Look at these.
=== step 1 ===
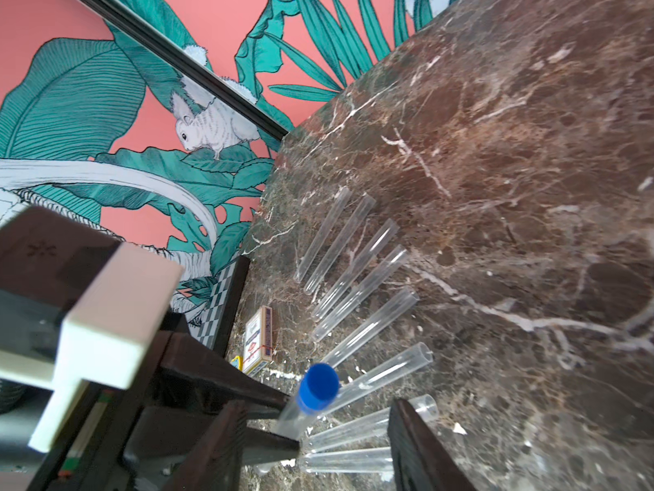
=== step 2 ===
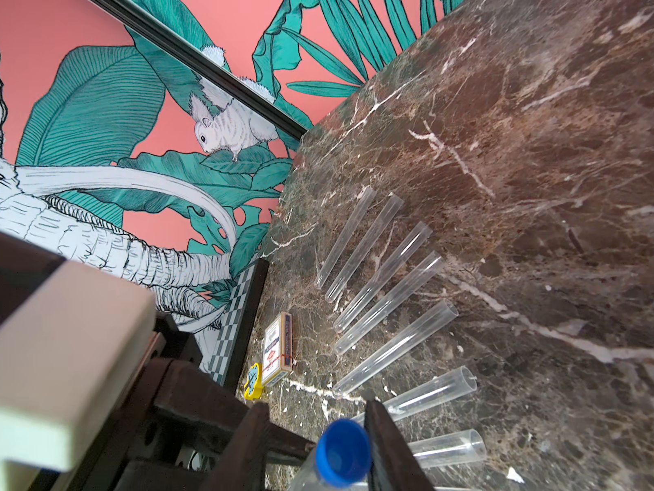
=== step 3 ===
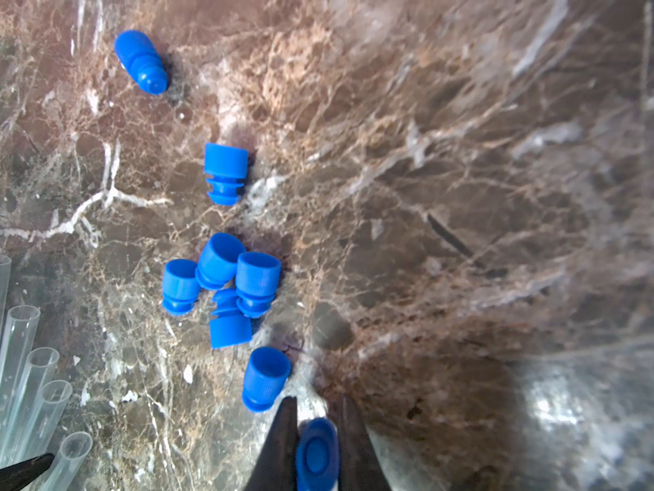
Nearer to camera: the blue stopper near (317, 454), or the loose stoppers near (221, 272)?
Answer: The blue stopper.
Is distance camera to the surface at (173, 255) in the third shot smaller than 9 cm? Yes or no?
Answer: No.
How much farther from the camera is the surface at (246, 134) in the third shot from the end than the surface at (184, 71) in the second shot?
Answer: 11.4 cm.
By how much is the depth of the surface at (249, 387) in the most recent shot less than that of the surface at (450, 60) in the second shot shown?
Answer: 24.7 cm.
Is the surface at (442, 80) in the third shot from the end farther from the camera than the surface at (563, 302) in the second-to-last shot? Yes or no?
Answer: Yes.
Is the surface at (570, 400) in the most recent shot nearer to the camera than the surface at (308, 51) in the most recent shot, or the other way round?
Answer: The surface at (570, 400) in the most recent shot.
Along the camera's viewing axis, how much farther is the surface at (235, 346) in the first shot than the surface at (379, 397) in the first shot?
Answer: 27.5 cm.
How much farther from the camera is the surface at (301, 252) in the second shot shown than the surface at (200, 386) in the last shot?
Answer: 37.0 cm.
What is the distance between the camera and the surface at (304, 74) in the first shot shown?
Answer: 61.0 cm.
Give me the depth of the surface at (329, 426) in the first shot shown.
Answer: 26.8 cm.
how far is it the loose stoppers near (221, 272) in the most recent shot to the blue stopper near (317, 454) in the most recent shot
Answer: 6.4 cm.
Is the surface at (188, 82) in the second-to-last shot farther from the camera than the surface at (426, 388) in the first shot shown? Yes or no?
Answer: Yes.
